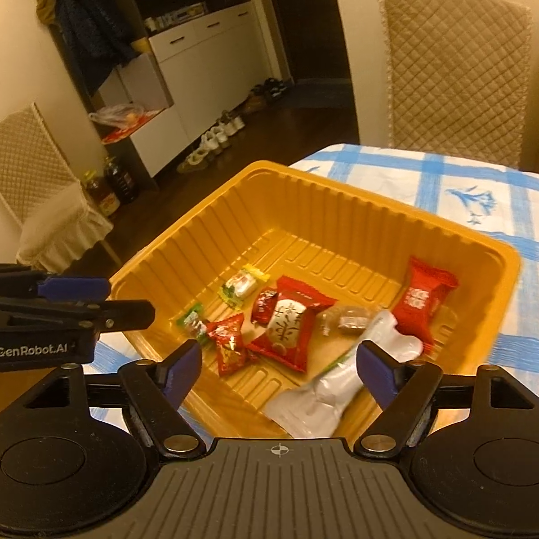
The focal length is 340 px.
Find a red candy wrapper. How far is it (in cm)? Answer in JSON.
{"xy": [431, 284], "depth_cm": 22.9}
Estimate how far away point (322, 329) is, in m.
0.264
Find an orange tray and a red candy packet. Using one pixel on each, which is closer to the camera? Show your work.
Orange tray: at (338, 237), depth ~ 30.6 cm
Red candy packet: at (231, 351), depth ~ 25.5 cm
Depths: 25.5 < 30.6
Closer: red candy packet
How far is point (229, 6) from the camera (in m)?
2.102
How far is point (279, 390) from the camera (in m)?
0.240
